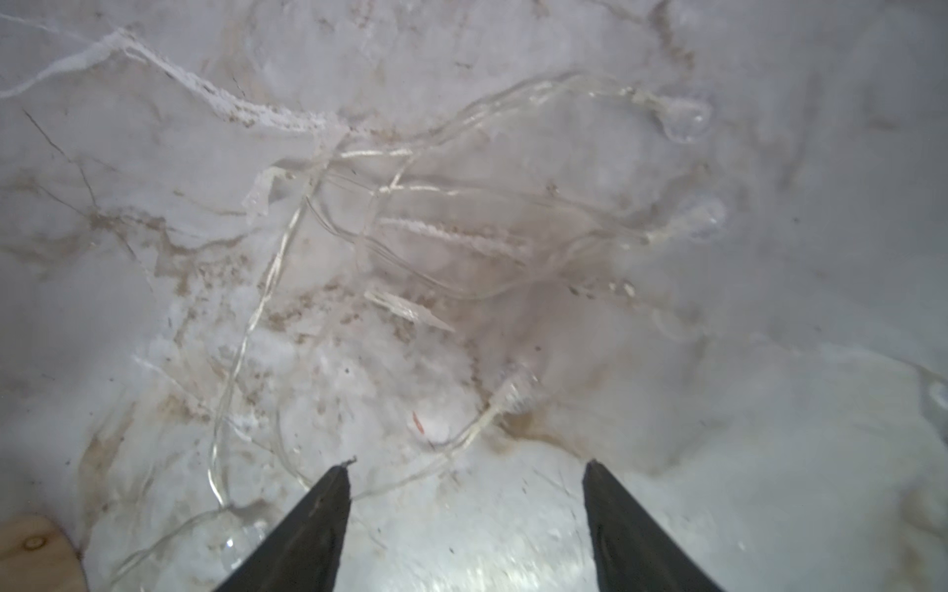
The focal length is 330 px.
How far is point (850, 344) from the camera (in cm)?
10.8
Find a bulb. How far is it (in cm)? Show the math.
Pixel: (683, 109)
Edges: (682, 91), (688, 143)
Size in pixels = sqrt((688 - 682)^2 + (143 - 91)^2) = 52 px
Real size: about 1.8 cm
Depth = focal length * real size / size in pixels = 330 * 1.8 / 52 = 11.4 cm
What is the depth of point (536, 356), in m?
0.131
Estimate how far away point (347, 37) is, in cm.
15.7
